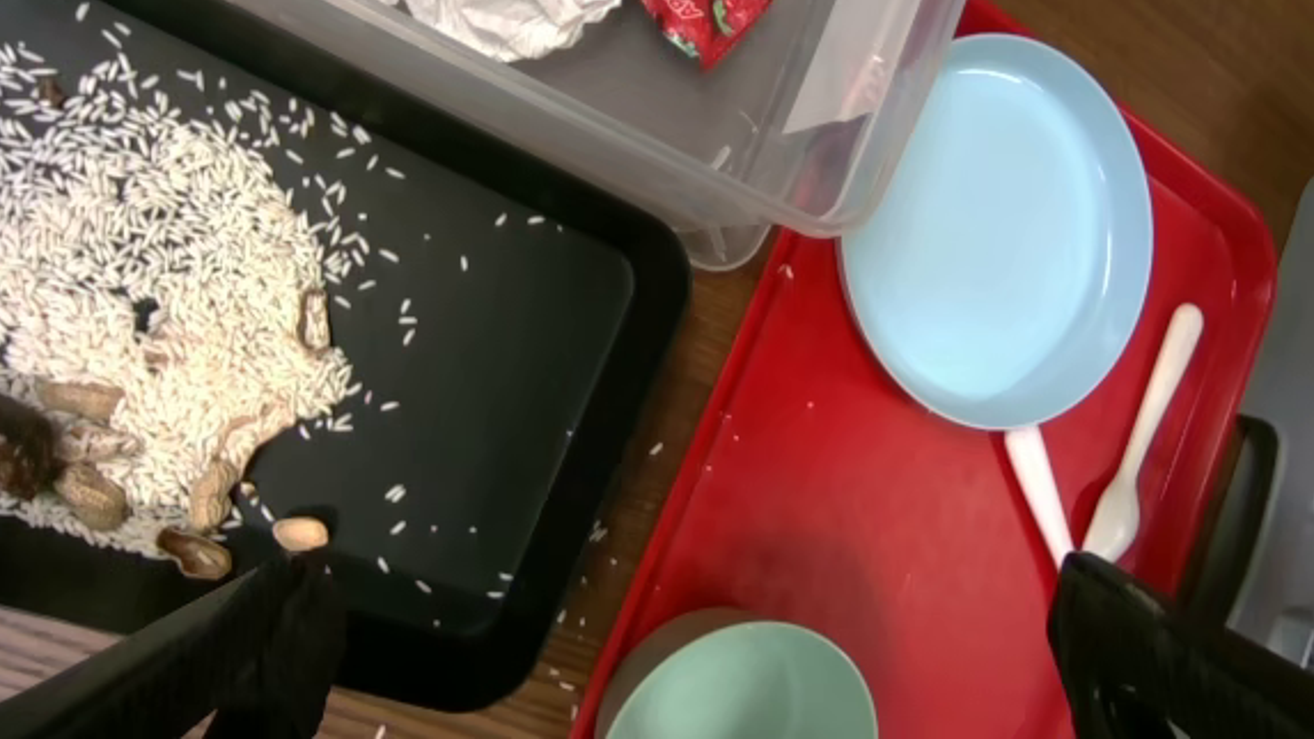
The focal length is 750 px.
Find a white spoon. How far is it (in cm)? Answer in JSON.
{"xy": [1115, 519], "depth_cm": 39.5}
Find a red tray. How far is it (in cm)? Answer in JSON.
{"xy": [845, 522], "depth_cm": 34.6}
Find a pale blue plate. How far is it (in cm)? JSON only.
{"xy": [998, 258], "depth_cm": 36.9}
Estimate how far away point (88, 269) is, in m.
0.243
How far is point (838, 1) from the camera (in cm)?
29.9
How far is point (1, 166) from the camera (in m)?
0.235
